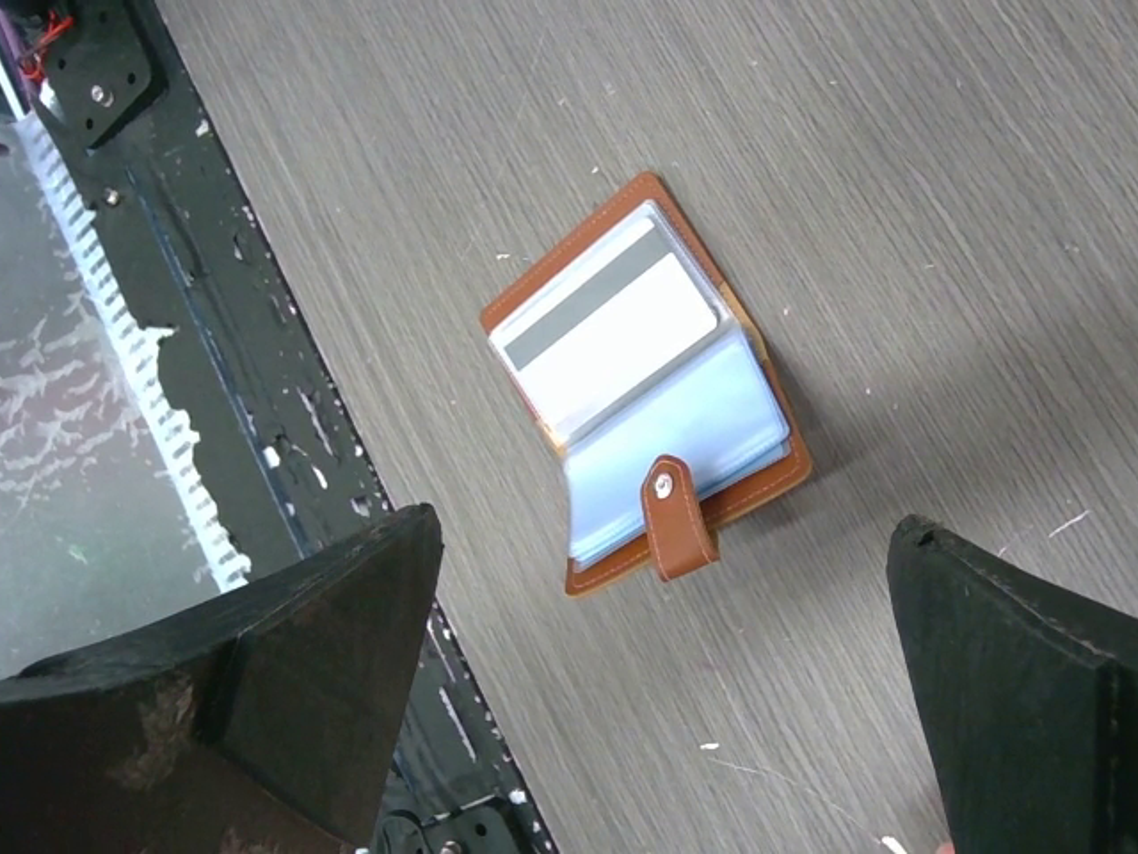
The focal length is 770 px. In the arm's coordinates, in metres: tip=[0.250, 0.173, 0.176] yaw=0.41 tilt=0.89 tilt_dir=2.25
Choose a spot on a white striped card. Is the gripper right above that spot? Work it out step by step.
White striped card: pixel (616, 330)
Spot straight below the gripper: (775, 480)
Offset right in the image ≈ -0.073 m
Offset up in the image ≈ 0.057 m
Image right, in the arm's axes = (cos(yaw), sin(yaw)) = (cos(0.41), sin(0.41)) = (0.917, 0.399)
Image up, in the arm's axes = (-sin(yaw), cos(yaw)) = (-0.399, 0.917)
Move = offset right · image right + offset up · image up = -0.073 · (0.917, 0.399) + 0.057 · (-0.399, 0.917) = (-0.090, 0.023) m
New position = tip + move = (0.250, 0.173) + (-0.090, 0.023) = (0.160, 0.196) m
Distance to move = √((-0.090)² + 0.023²) = 0.093 m
Lined up (within 0.02 m)? 0.093 ≥ 0.02, so no
